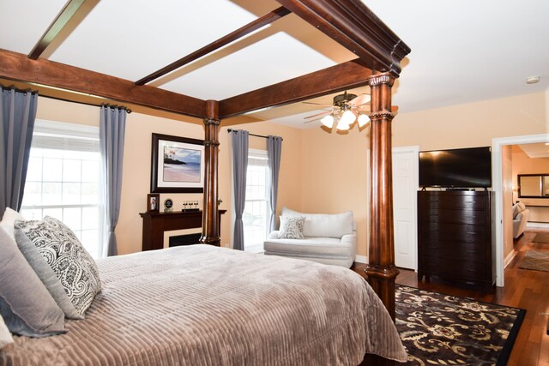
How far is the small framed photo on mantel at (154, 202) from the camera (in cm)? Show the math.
Edges: (153, 193), (153, 212)
Physical span ~ 26.3 cm
Span in the image = 212 - 193 = 19 px
Focal length ~ 320 px
Depth = focal length * physical span / span in the image = 320 * 26.3 / 19 = 442.9 cm
